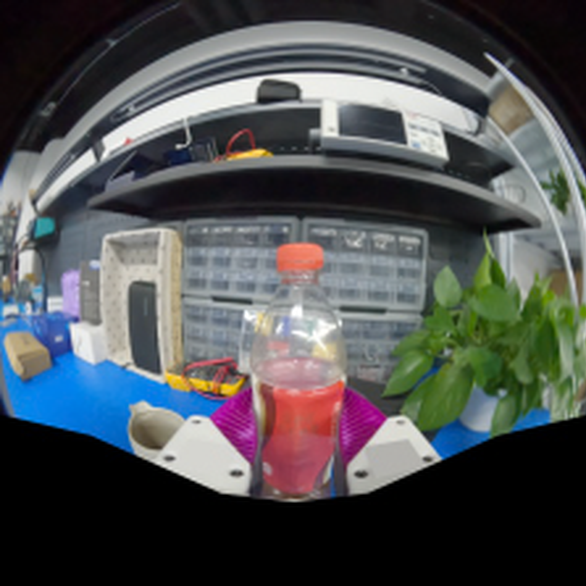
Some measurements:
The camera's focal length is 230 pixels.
> Compute the depth of the white framed box seen at (143,295) in camera coordinates. A rough figure will do.
around 432 millimetres
> distance camera the grey drawer cabinet seen at (329,264)
A rough figure will do.
around 472 millimetres
> Hey, which is nearer the camera, the surface at (293,208) or the surface at (279,98)?
the surface at (279,98)
> Give me the range from the camera to the surface at (103,264). A rough figure will do.
around 442 millimetres
> Compute the depth of the surface at (382,303) in camera coordinates. A rough figure will do.
around 469 millimetres
> Say how far the white framed box seen at (143,295) is from the grey drawer cabinet seen at (329,264). A rough figure will do.
around 417 millimetres
> Depth to the surface at (314,329), please. A rough figure will do.
around 102 millimetres
